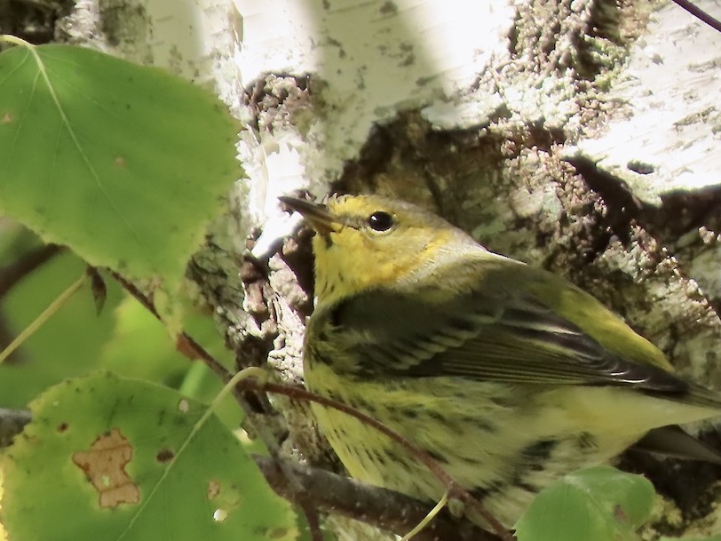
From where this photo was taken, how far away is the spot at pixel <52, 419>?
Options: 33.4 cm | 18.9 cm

33.4 cm

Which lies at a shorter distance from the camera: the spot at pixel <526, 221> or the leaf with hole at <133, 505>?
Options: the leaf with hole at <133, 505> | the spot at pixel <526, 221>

the leaf with hole at <133, 505>

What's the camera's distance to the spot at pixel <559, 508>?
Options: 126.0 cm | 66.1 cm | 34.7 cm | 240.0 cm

34.7 cm

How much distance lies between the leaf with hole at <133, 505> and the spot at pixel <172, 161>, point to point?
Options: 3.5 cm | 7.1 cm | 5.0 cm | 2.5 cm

7.1 cm

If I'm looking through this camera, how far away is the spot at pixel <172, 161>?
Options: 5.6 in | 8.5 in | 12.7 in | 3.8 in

12.7 in

